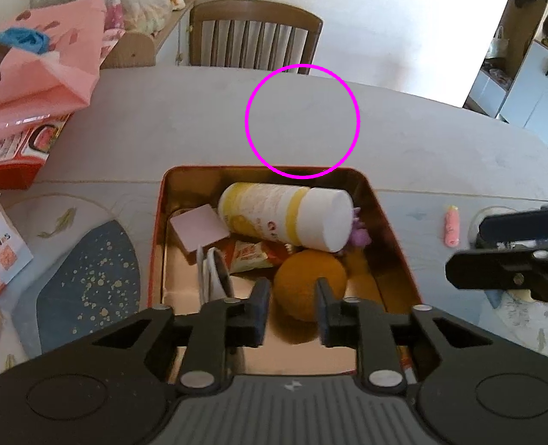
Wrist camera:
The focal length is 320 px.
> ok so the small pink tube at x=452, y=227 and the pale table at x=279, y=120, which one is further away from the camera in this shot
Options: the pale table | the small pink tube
the pale table
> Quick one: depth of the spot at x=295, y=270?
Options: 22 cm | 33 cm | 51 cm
22 cm
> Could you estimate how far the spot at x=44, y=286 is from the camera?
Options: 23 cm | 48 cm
23 cm
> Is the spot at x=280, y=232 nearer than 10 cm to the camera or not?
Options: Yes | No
No
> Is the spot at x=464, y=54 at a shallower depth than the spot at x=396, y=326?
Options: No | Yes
No
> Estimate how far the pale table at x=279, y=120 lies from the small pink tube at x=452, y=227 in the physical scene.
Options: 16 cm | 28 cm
28 cm
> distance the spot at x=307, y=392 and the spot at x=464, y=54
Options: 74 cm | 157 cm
157 cm
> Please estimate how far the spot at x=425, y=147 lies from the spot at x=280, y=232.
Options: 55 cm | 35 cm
35 cm
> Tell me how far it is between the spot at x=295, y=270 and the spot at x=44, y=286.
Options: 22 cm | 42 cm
22 cm
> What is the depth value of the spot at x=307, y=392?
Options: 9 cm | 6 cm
6 cm
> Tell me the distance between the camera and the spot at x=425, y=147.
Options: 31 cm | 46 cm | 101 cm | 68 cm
46 cm
